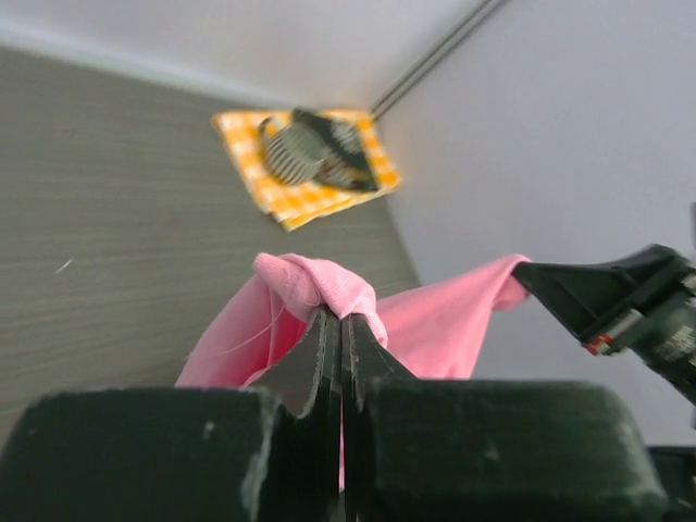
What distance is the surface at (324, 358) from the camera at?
3.7 in
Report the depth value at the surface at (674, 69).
25.7 in
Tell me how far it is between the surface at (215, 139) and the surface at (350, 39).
13.2 in
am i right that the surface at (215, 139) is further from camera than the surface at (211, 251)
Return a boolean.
True
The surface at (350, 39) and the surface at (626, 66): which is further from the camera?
The surface at (350, 39)
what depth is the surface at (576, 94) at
29.8 in
